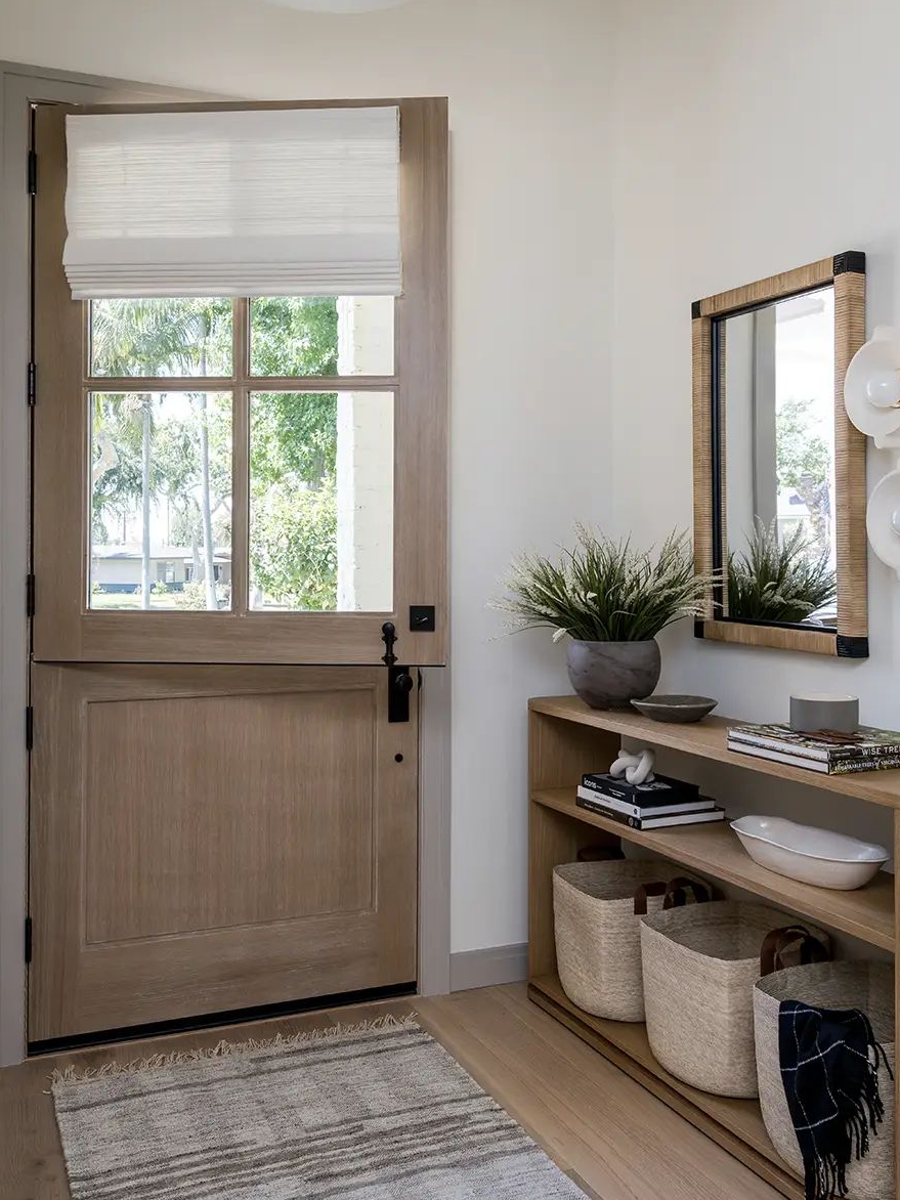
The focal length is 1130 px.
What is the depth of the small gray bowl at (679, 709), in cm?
268.4
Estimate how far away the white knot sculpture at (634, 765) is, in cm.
277.1
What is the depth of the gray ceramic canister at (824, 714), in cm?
222.3
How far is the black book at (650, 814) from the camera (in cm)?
268.0
